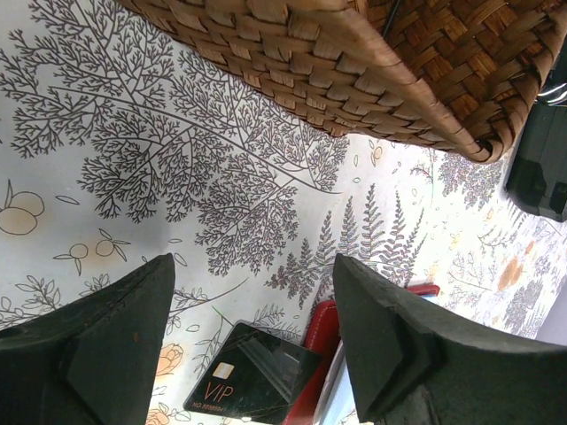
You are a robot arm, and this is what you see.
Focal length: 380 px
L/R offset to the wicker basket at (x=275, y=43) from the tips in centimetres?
0.6 cm to the right.
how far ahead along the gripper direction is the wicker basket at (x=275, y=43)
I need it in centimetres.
1.0 cm.
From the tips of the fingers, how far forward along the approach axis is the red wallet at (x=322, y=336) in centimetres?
1.6 cm.
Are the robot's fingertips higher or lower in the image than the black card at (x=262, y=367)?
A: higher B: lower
A: higher
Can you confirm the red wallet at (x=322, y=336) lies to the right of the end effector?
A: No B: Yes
B: Yes
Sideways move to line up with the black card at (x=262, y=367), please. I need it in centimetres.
0.3 cm to the right.
